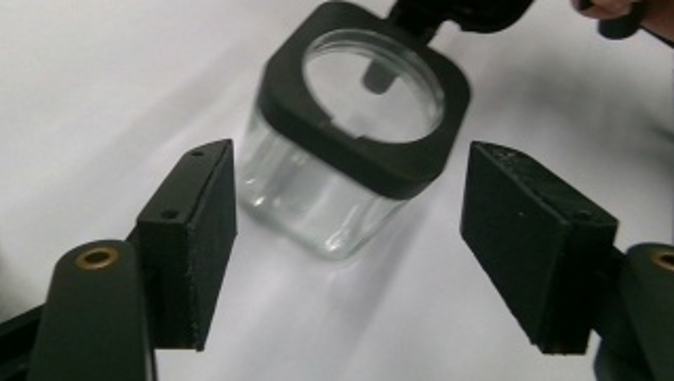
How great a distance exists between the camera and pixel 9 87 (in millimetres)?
208

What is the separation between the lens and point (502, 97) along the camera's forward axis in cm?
33.1

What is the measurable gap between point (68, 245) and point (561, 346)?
0.181m

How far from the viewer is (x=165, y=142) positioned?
0.222 metres

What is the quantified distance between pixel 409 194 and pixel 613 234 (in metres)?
0.090

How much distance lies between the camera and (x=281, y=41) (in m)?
0.285

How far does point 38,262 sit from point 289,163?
0.109m

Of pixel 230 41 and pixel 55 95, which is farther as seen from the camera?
pixel 230 41

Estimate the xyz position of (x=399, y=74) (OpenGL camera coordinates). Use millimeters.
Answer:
(27, 51, -202)

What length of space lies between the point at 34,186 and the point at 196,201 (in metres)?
0.153

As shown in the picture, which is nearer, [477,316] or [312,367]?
[312,367]

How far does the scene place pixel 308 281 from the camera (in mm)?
212

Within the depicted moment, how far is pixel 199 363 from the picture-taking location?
0.589 ft

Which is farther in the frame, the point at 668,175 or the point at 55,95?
the point at 668,175

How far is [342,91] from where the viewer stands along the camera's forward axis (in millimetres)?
255

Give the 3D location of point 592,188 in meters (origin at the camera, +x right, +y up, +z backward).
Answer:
(0.168, 0.002, -0.312)

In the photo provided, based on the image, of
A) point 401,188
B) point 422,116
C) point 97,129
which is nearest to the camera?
point 401,188

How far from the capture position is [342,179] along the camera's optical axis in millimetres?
174

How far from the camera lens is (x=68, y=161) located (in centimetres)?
20.0

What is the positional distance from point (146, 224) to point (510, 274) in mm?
68

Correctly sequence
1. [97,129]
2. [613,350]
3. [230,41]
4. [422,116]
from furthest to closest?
[230,41]
[97,129]
[422,116]
[613,350]

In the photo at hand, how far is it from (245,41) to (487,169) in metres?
0.216

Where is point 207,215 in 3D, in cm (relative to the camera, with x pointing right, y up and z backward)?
(-2.3, -0.4, -8.1)
